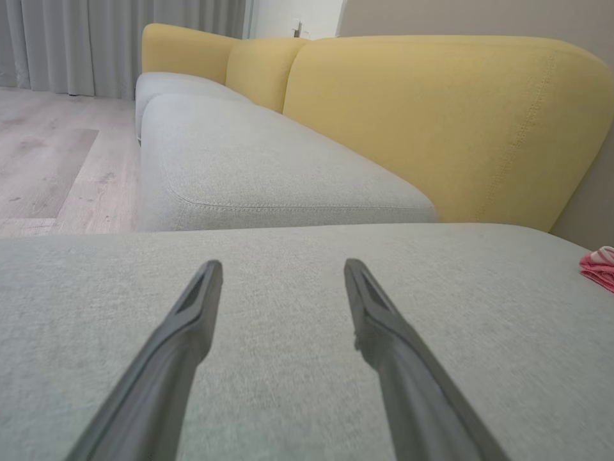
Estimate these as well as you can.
Please report the distance between the lens and the spot at (105,346). I need it in m. 0.145
Between the spot at (541,323) and the yellow backrest at (433,116), how far is it? I need it in m. 0.616
Please tell me the depth of the spot at (575,128) as seen from the camera. I need it in m. 0.626
camera to the spot at (563,348) distance pls
I need it in m. 0.224
Can you tell me which is farther away, the yellow backrest at (433,116) or the spot at (541,323)? yellow backrest at (433,116)
What distance is there between the spot at (105,346) and the spot at (561,114)? I need it in m. 0.773
Order the spot at (373,339) and the spot at (240,144) by distance to the camera: which is closest? spot at (373,339)
